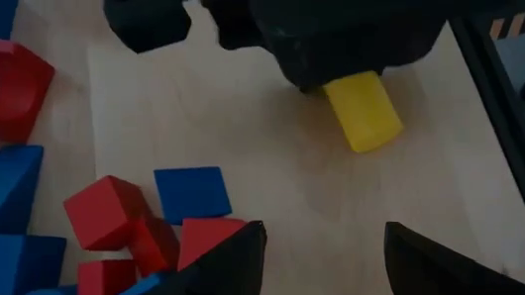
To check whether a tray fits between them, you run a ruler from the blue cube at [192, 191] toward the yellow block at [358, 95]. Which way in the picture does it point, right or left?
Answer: right
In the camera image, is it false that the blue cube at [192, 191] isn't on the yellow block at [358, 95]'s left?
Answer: yes
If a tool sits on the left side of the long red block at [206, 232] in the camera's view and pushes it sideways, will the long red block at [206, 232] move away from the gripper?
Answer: no
